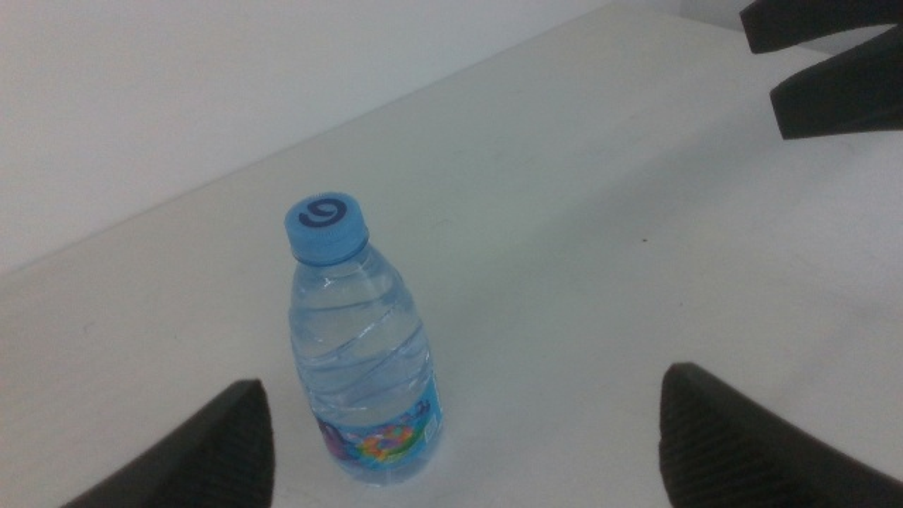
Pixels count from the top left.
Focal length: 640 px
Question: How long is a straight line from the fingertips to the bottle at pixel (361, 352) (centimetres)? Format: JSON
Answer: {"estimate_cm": 16.7}

